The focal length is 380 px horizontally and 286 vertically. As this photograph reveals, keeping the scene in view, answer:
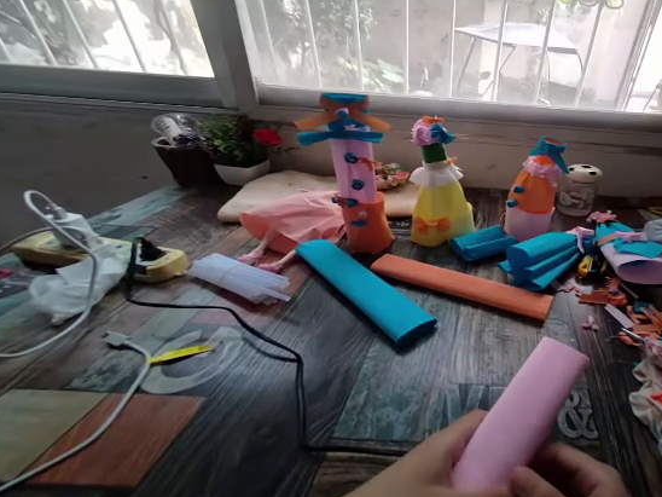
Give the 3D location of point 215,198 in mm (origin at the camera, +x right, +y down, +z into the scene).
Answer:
(-202, -132, 859)

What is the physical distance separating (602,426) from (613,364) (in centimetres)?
8.0

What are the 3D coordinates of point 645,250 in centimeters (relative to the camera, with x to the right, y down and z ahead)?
(40.2, 1.8, 40.6)

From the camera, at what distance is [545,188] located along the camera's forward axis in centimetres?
49.1

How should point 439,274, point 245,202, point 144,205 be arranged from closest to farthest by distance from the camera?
point 439,274 < point 245,202 < point 144,205

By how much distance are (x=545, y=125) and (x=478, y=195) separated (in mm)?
251

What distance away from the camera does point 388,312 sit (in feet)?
1.509

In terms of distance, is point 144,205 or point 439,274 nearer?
point 439,274

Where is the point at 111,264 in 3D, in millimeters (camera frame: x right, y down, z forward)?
(-244, 15, 627)

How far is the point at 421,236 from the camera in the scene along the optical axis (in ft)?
1.935

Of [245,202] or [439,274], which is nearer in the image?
[439,274]

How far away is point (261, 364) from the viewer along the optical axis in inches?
18.63

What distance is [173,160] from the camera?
88.1 cm

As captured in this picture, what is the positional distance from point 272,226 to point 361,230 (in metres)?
0.129

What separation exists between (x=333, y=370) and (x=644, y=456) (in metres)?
0.300

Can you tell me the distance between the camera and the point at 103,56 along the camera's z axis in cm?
265.9

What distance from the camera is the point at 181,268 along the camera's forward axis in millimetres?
633

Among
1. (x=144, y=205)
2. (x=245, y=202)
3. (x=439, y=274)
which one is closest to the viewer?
(x=439, y=274)

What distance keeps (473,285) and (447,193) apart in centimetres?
18.4

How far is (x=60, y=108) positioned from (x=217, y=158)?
1.091 feet

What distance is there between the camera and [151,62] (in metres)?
2.971

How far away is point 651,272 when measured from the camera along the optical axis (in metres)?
0.397

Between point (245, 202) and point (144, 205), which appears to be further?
point (144, 205)
